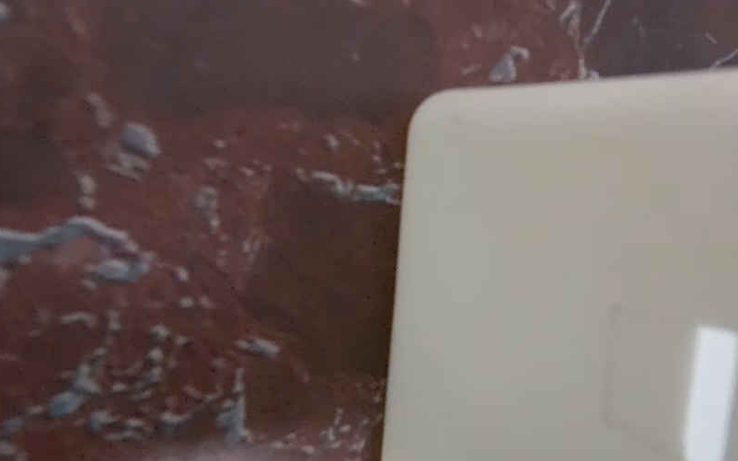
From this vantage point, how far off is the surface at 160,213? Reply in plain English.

That's 8.7 centimeters.

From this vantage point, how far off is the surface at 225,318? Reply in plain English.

That's 9.4 centimeters.

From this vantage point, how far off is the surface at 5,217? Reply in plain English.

That's 7.7 centimeters.

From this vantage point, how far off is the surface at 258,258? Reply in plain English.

That's 9.6 centimeters.

